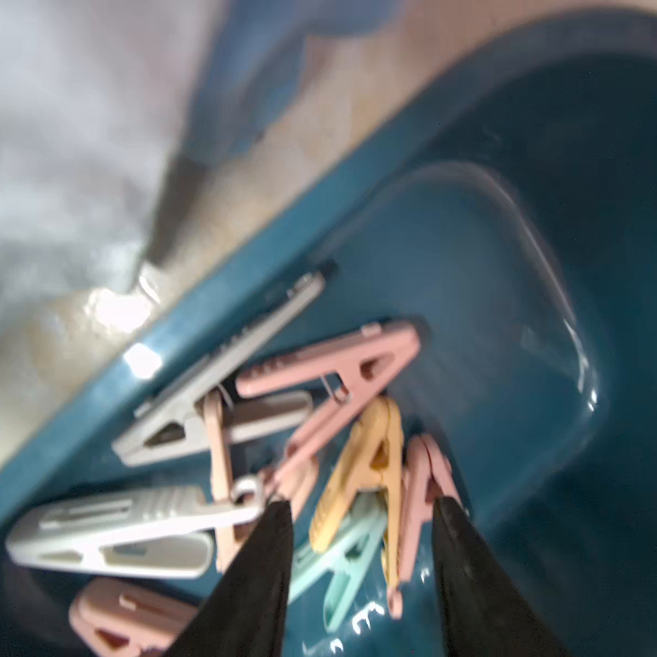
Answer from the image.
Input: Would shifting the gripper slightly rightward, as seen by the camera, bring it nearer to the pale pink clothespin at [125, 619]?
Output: no
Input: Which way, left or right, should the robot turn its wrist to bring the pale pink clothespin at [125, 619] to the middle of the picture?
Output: left
